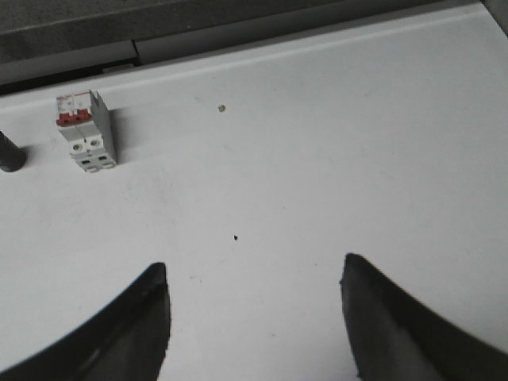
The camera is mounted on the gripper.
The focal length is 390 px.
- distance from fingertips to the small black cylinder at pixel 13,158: 15.9 inches.
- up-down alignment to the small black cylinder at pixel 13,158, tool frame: 2.1 inches down.
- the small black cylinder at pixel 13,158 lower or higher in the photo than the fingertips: Higher.
